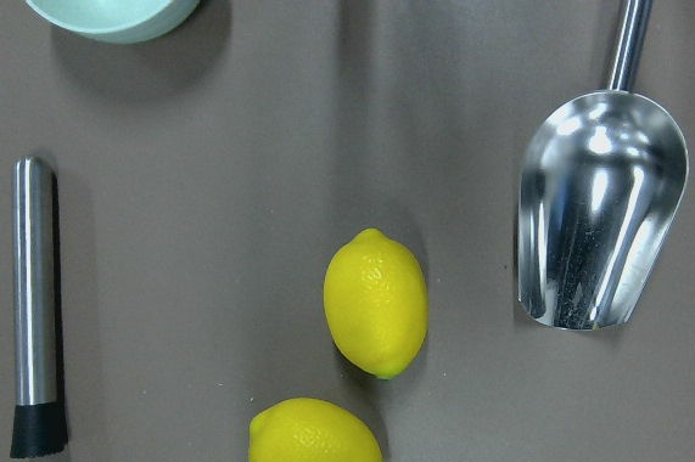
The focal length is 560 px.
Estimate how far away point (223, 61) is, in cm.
40.0
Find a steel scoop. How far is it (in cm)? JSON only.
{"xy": [604, 175], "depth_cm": 34.4}
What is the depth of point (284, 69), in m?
0.397
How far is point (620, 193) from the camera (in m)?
0.344
